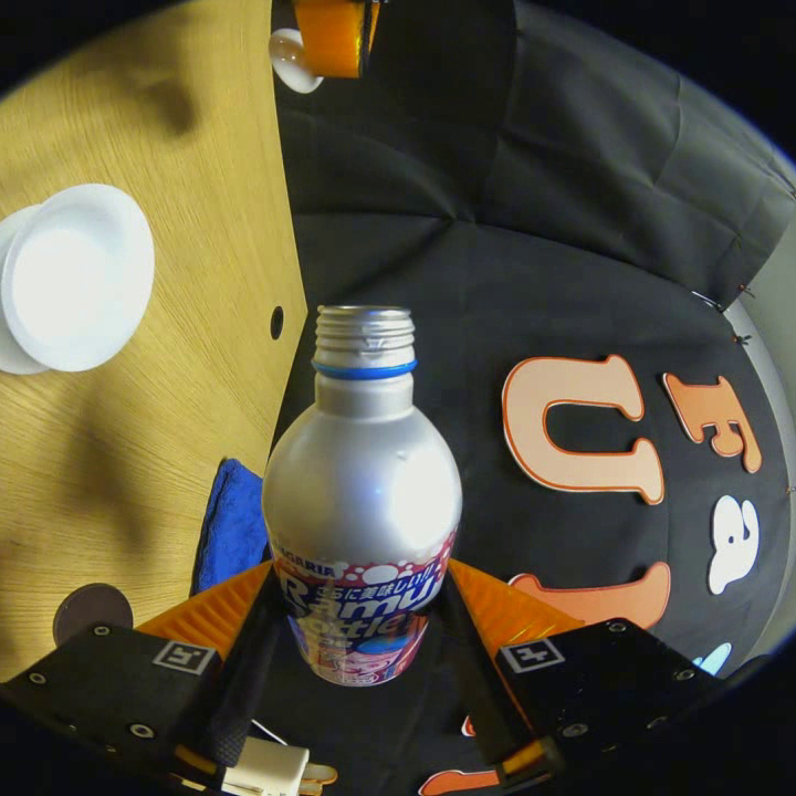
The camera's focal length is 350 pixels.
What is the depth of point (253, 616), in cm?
9.2
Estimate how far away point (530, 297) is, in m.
0.613
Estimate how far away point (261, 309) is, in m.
0.506
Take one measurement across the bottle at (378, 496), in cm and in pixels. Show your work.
Physical size: about 5.6 cm
Edge pixels: (262, 496), (461, 496)
Size in the image = 461 - 262 = 199 px
